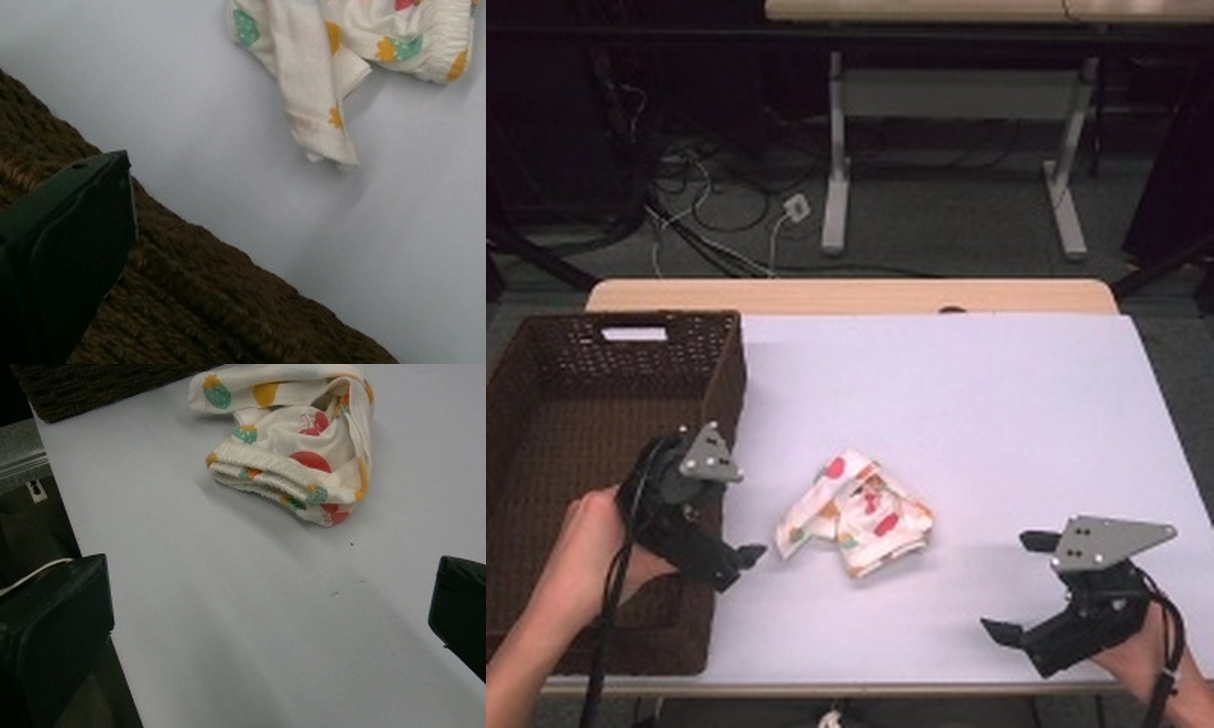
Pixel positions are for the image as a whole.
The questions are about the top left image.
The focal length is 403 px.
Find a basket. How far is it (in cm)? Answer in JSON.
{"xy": [17, 167], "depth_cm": 11.2}
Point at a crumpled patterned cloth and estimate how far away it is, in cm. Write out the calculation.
Pixel: (348, 21)
Edge pixels: (250, 52), (470, 52)
Apparent size = 470 - 250 = 220 px
Physical size ~ 12.2 cm
Depth = focal length * physical size / apparent size = 403 * 12.2 / 220 = 22.3 cm
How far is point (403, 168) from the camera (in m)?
0.221
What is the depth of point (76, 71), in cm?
25.7
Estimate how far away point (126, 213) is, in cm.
8.8
